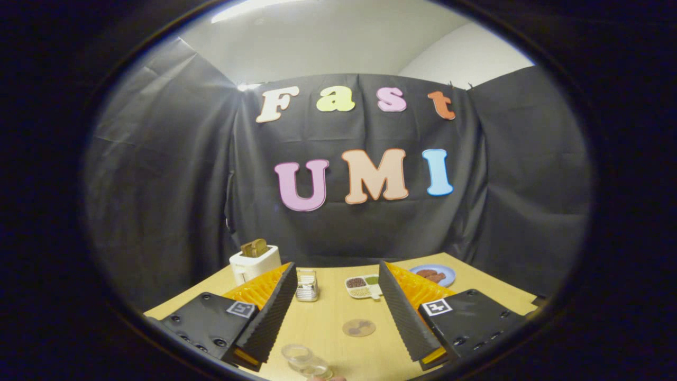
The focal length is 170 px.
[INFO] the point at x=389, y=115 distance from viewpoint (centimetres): 85
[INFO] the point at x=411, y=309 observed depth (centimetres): 7
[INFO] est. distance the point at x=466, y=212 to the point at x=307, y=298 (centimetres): 98
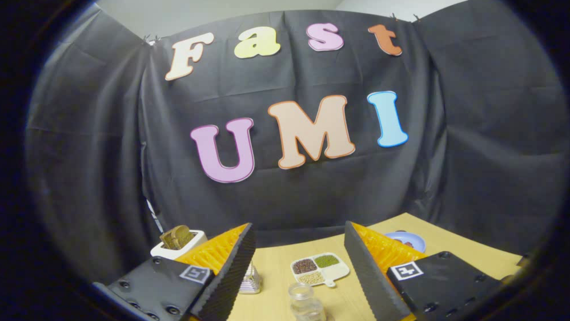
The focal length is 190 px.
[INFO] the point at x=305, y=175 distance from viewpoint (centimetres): 75
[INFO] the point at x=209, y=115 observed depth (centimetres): 73
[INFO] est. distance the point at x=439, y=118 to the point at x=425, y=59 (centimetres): 40
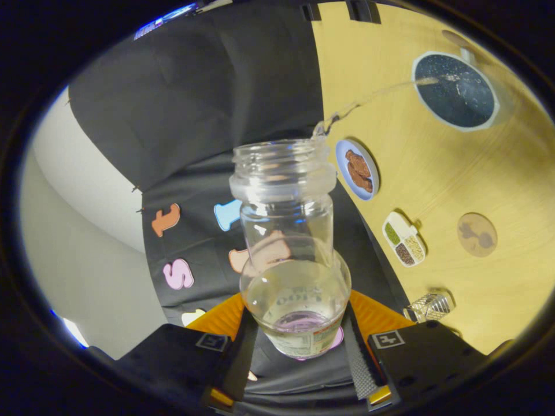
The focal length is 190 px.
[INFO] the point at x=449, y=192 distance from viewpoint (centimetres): 21
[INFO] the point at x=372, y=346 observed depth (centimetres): 5
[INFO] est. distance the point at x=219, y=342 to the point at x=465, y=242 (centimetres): 36
